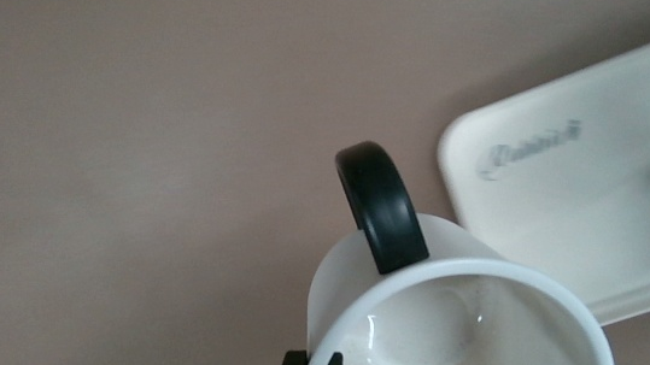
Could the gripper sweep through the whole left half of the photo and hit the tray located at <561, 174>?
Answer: No
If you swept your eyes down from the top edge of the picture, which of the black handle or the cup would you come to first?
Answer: The black handle
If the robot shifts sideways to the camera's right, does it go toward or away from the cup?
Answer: Toward
